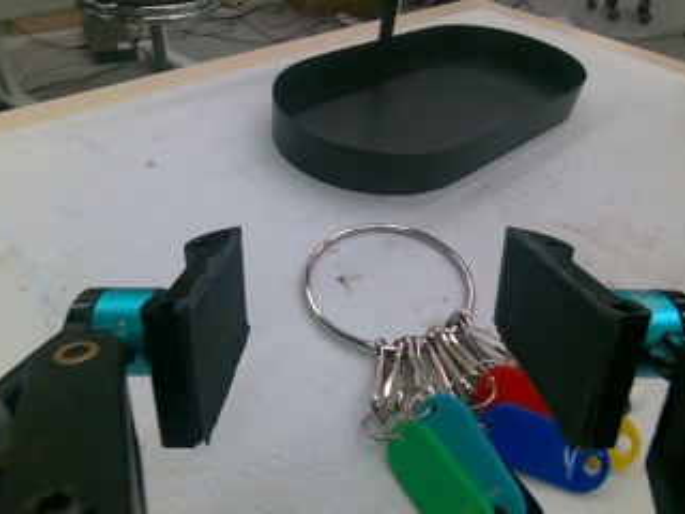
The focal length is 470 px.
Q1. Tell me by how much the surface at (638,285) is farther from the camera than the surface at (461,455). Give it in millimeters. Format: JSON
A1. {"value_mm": 97}

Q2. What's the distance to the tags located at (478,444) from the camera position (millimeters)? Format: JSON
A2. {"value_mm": 155}

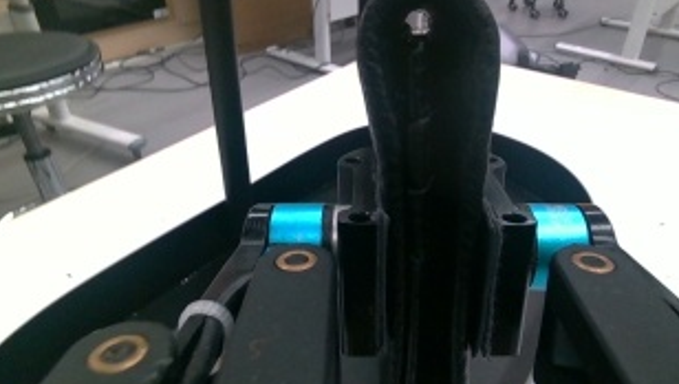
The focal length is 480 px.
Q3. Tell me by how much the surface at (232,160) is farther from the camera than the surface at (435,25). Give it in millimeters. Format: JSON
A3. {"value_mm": 139}

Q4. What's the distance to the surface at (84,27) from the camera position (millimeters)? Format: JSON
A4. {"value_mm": 2242}

